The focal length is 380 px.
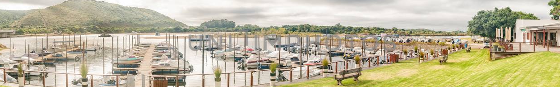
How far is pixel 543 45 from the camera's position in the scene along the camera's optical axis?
86.1 ft

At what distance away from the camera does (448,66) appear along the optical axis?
21.5m

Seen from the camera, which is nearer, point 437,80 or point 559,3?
point 437,80

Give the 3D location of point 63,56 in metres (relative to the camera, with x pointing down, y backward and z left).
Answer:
(1.99, -57.67, 32.35)

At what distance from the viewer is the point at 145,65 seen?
155 feet

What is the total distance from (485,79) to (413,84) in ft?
8.59

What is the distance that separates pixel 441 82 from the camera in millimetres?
15433

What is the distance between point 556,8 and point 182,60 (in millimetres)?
56234

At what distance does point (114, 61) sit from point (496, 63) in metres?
47.0

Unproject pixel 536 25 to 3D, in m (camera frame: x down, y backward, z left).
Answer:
(-2.15, -43.80, -30.22)

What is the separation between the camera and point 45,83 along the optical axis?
34.1 meters

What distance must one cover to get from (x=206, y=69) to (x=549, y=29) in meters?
37.9

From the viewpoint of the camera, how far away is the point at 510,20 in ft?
189

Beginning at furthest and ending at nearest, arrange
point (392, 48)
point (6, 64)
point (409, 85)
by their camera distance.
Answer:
point (392, 48)
point (6, 64)
point (409, 85)

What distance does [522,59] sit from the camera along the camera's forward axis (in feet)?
61.5

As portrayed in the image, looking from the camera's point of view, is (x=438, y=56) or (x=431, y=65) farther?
(x=438, y=56)

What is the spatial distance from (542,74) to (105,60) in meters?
61.7

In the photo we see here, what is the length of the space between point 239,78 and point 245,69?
345 inches

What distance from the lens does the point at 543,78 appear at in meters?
12.2

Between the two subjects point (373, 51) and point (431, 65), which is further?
point (373, 51)

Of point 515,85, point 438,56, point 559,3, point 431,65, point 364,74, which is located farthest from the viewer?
point 559,3

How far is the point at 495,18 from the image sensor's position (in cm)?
5918

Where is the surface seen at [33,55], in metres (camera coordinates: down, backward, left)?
(1.80, -56.21, 35.92)
